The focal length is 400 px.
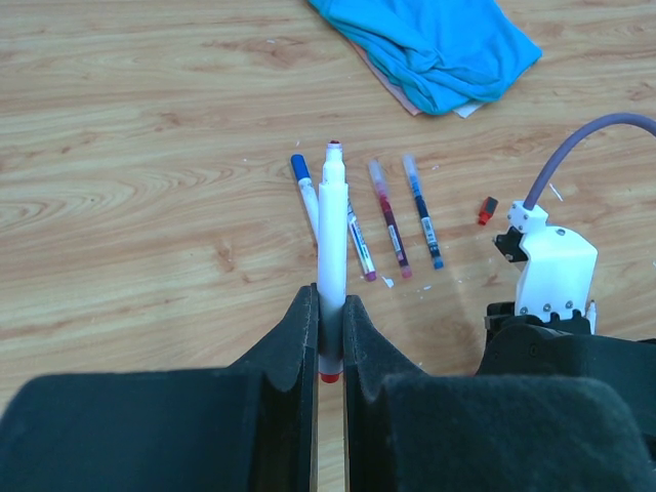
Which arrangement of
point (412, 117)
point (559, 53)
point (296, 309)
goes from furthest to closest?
point (559, 53), point (412, 117), point (296, 309)

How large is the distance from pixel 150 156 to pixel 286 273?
0.651 ft

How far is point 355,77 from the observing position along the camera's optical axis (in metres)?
0.515

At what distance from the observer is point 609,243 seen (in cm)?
47.4

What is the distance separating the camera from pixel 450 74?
50.7 centimetres

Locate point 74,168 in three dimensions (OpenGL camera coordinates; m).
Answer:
(-0.272, 0.085, -0.414)

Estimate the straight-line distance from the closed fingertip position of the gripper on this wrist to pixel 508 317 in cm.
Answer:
19.1

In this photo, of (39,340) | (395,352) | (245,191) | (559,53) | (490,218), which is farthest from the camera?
(559,53)

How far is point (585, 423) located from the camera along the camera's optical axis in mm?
32

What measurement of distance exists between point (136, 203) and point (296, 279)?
183mm

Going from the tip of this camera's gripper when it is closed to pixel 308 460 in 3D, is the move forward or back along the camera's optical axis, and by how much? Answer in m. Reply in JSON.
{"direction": "back", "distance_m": 0.085}

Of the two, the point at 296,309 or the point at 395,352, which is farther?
the point at 296,309

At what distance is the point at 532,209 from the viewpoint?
0.961 feet

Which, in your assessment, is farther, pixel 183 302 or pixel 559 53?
pixel 559 53

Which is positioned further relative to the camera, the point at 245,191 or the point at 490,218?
the point at 490,218

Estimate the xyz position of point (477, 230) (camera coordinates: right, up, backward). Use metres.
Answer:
(0.162, 0.022, -0.455)

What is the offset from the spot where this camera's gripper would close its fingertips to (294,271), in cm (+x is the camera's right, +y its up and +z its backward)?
(-3.9, -0.3, -25.8)

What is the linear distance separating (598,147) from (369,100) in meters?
0.313

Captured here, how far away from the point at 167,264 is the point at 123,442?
0.389 meters

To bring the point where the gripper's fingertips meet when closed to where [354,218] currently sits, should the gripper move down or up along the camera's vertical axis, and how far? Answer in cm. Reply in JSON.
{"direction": "up", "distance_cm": 5.2}

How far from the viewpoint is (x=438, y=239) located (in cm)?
44.3

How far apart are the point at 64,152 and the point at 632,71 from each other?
77.7 cm

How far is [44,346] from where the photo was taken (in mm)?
349

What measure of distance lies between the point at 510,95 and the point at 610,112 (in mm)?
151

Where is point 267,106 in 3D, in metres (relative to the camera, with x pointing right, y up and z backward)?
(-0.081, 0.172, -0.479)

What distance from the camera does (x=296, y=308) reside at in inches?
4.69

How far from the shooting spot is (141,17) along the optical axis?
0.503m
